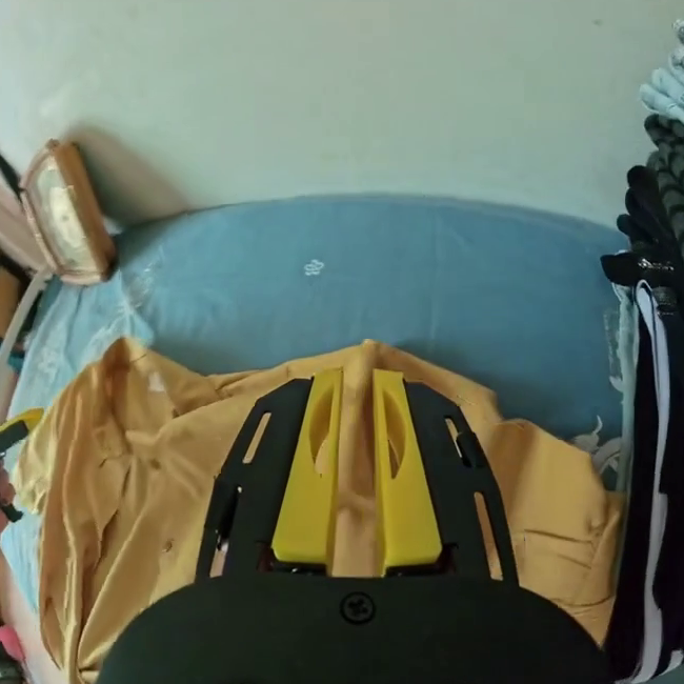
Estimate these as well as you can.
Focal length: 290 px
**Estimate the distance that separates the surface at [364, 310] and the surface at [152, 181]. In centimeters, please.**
About 58 centimeters, straight-line.

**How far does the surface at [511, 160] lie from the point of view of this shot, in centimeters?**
Somewhere near 31 centimeters.

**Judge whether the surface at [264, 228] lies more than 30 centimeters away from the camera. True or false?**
true

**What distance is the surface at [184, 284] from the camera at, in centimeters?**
The camera is 46 centimeters from the surface at [184, 284].

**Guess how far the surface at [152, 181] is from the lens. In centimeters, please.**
52 centimeters or so.

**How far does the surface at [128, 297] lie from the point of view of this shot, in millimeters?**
It's roughly 510 millimeters from the lens.

